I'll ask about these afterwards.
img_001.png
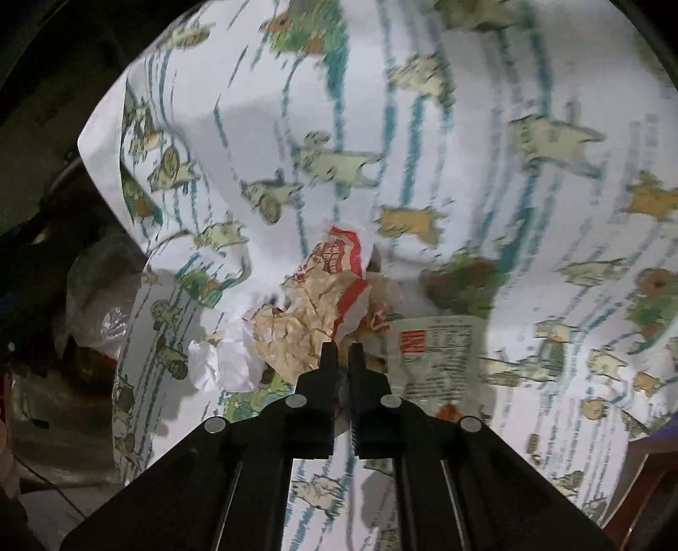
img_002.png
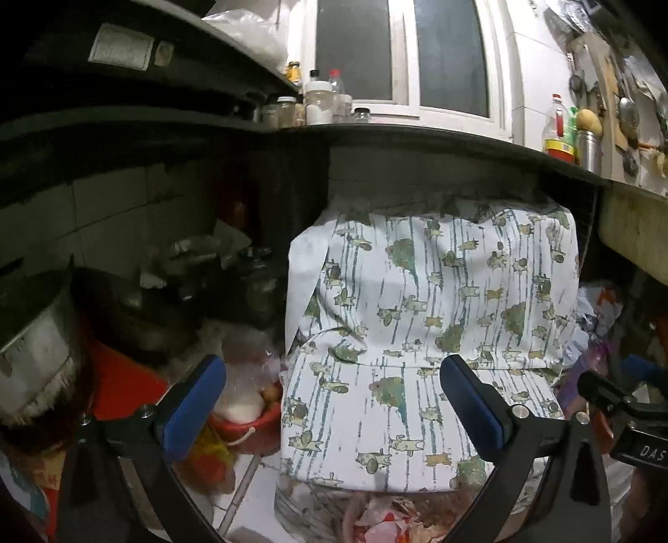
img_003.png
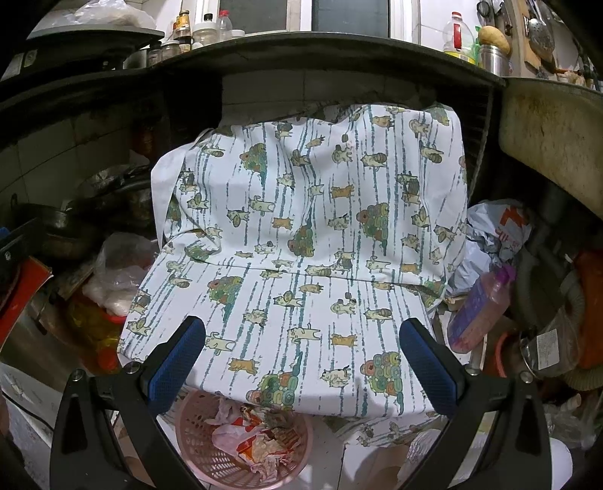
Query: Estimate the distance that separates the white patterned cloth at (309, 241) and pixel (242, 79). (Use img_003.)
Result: 61.7 cm.
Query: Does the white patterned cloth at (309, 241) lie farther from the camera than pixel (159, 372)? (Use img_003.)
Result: Yes.
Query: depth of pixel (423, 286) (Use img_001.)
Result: 18.4 cm.
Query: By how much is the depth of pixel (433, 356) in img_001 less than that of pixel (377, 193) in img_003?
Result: 21.5 cm.
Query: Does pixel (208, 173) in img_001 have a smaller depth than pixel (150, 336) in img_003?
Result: Yes.
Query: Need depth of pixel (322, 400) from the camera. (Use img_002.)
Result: 41.8 cm.
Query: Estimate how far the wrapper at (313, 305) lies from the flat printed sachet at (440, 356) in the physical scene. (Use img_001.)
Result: 10.1 cm.
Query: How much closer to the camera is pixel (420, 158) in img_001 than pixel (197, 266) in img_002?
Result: 42.8 cm.
